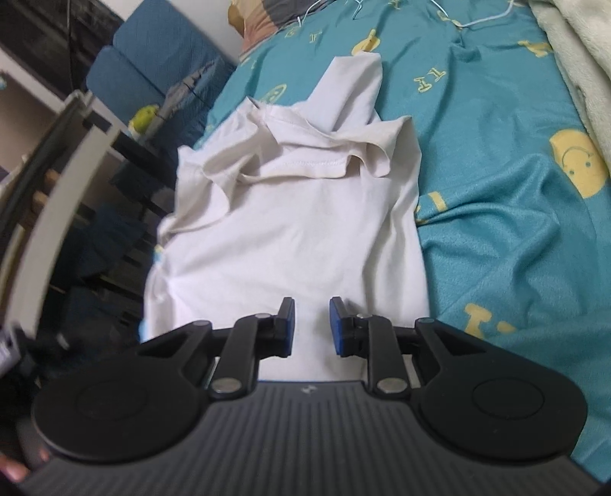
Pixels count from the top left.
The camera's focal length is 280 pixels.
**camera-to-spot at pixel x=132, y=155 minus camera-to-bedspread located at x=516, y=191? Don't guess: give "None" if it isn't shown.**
605 millimetres

